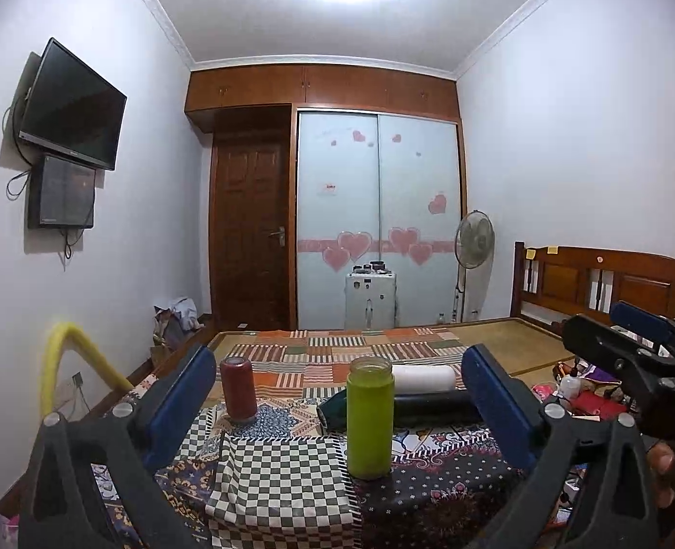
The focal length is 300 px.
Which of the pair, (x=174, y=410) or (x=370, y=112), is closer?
(x=174, y=410)

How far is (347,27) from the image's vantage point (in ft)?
5.588

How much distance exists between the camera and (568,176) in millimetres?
1207

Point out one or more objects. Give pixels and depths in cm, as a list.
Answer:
- green cup (369, 419): 33.4 cm

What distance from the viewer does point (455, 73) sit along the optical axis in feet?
7.311

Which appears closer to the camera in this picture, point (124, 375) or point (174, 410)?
point (174, 410)

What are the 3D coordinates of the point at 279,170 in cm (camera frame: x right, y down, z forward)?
(-59.3, -105.3, 287.2)

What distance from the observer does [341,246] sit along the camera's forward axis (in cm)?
243.1

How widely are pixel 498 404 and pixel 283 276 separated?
2.958 m

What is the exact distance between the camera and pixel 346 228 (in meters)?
2.418

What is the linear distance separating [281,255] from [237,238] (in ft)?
1.601

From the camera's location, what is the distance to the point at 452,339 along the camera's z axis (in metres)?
1.451

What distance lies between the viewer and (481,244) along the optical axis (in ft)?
6.452

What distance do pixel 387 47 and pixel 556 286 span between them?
7.390 feet

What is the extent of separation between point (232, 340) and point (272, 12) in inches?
86.42

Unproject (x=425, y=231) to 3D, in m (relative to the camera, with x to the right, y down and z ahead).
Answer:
(0.754, -0.362, 2.462)

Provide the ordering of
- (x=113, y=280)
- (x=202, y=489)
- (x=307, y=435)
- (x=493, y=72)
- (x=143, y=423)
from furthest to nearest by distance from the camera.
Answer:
1. (x=493, y=72)
2. (x=113, y=280)
3. (x=307, y=435)
4. (x=202, y=489)
5. (x=143, y=423)

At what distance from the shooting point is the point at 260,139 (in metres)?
2.823
